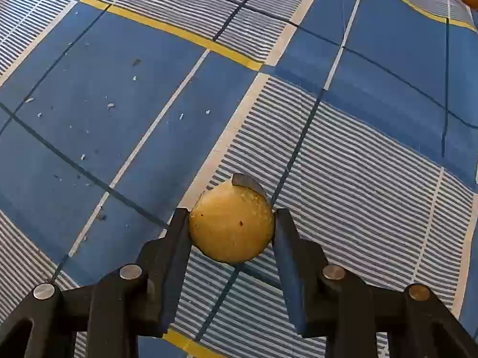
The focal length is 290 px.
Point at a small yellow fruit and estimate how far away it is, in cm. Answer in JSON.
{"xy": [230, 221], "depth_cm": 10.8}
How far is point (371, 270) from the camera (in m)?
0.131
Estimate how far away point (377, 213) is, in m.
0.144
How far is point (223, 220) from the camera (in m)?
0.108
